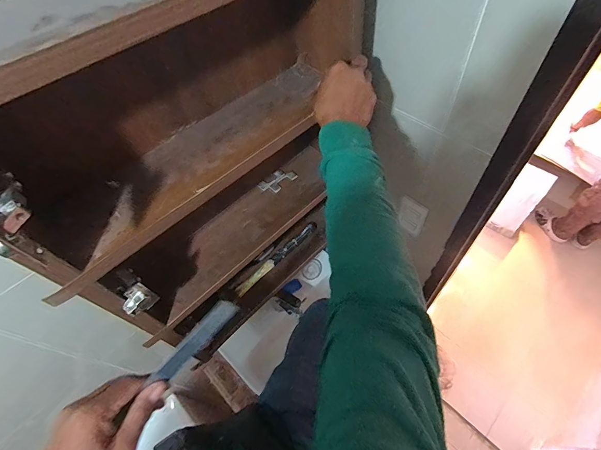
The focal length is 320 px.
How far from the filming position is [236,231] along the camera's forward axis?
2.115 feet

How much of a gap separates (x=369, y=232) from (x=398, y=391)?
0.157 m

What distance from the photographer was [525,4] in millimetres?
353

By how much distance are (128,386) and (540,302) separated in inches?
79.93

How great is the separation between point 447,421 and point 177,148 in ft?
5.091

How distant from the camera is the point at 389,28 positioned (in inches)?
21.04

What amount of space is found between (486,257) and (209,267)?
1.939 metres

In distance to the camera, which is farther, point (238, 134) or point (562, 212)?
point (562, 212)

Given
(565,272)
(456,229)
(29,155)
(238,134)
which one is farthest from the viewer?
(565,272)

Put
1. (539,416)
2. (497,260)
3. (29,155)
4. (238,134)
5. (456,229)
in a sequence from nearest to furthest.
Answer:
(29,155), (238,134), (456,229), (539,416), (497,260)

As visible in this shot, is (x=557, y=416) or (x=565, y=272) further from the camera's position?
(x=565, y=272)

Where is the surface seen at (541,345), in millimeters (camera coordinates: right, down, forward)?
(1215, 606, 1573)

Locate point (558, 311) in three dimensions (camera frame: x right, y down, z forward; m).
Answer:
(1.360, 0.451, 1.632)

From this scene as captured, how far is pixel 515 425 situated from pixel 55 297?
180.4 centimetres

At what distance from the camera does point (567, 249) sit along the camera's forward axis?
5.885 feet

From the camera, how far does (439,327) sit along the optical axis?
6.207 ft

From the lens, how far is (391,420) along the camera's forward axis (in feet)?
0.679

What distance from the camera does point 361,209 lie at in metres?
0.357

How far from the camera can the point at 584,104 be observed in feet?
5.922

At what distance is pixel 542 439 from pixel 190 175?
185.1 cm

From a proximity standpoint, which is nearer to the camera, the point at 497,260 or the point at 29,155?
the point at 29,155

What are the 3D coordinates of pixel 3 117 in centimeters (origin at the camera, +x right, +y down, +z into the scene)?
(-27.8, -10.2, 31.2)

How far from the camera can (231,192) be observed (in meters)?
0.680
